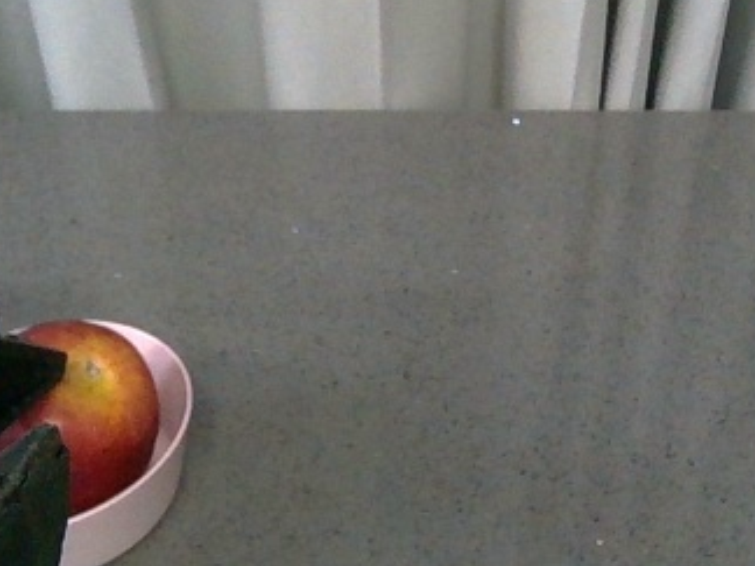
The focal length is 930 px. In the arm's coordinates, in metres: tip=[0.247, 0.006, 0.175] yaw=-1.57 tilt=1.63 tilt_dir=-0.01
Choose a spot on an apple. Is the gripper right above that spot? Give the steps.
Apple: pixel (103, 401)
Going straight down, the gripper lands: below the picture
Offset right in the picture ≈ -0.119 m
Offset up in the picture ≈ 0.219 m
Picture right, in the arm's axes = (cos(yaw), sin(yaw)) = (cos(-1.57), sin(-1.57)) = (0.001, -1.000)
Picture up, in the arm's axes = (-sin(yaw), cos(yaw)) = (1.000, 0.001)
Move = offset right × picture right + offset up × picture up = -0.119 × (0.001, -1.000) + 0.219 × (1.000, 0.001) = (0.219, 0.119) m
New position = tip + move = (0.247, 0.006) + (0.219, 0.119) = (0.466, 0.125) m
Distance to move = √(0.219² + 0.119²) = 0.249 m
Lined up (within 0.02 m)? 0.249 ≥ 0.02, so no
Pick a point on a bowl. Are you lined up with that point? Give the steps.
Bowl: pixel (108, 529)
Going straight down, the gripper lands: below the picture
Offset right in the picture ≈ -0.116 m
Offset up in the picture ≈ 0.187 m
Picture right, in the arm's axes = (cos(yaw), sin(yaw)) = (cos(-1.57), sin(-1.57)) = (0.001, -1.000)
Picture up, in the arm's axes = (-sin(yaw), cos(yaw)) = (1.000, 0.001)
Move = offset right × picture right + offset up × picture up = -0.116 × (0.001, -1.000) + 0.187 × (1.000, 0.001) = (0.187, 0.116) m
New position = tip + move = (0.247, 0.006) + (0.187, 0.116) = (0.434, 0.122) m
Distance to move = √(0.187² + 0.116²) = 0.220 m
Lined up (within 0.02 m)? 0.220 ≥ 0.02, so no
